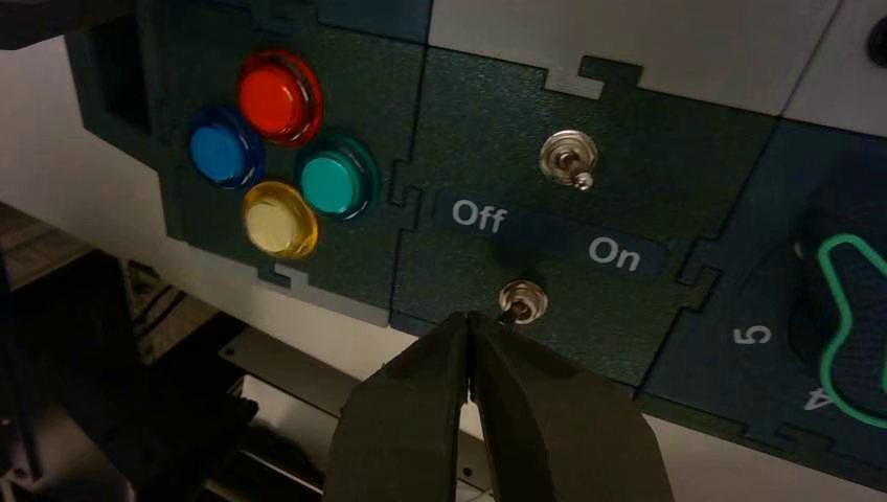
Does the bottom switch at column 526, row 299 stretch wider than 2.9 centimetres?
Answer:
No
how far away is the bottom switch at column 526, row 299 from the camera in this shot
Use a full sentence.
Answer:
The bottom switch at column 526, row 299 has a depth from the camera of 0.157 metres.
